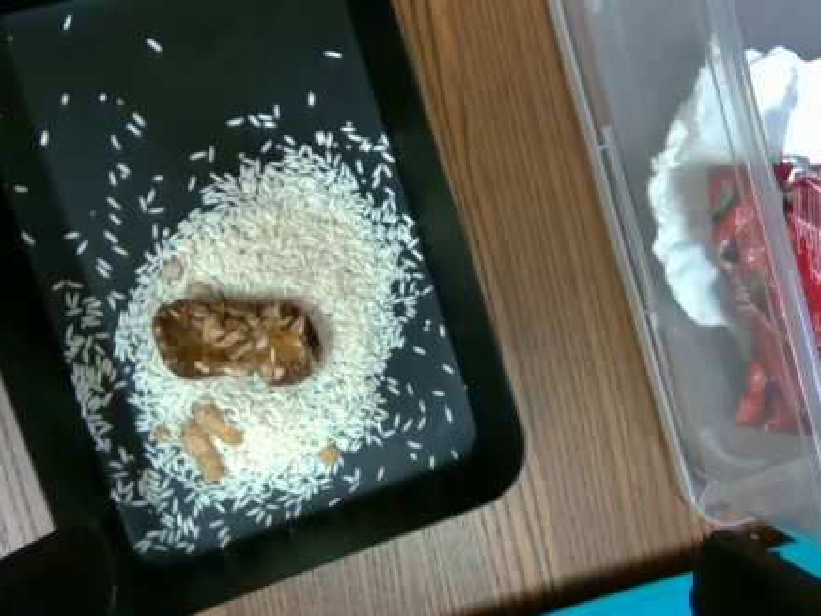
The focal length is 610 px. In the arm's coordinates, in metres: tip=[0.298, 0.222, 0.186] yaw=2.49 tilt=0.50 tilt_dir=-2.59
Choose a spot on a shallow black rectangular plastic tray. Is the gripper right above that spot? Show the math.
Shallow black rectangular plastic tray: at (168, 590)
Where the gripper would land: (321, 415)
Gap right in the picture ≈ -0.067 m
Gap up in the picture ≈ -0.076 m
Picture right, in the arm's axes = (cos(yaw), sin(yaw)) = (cos(2.49), sin(2.49)) = (-0.795, 0.606)
Picture up, in the arm's axes = (-sin(yaw), cos(yaw)) = (-0.606, -0.795)
Move = gap right * picture right + gap up * picture up = -0.067 * (-0.795, 0.606) + (-0.076) * (-0.606, -0.795) = (0.099, 0.020) m
Goal = tip + move = (0.298, 0.222) + (0.099, 0.020) = (0.397, 0.242) m
Length of the move = sqrt(0.099^2 + 0.020^2) = 0.101 m
Lined up (within 0.02 m)? 0.101 >= 0.02, so no
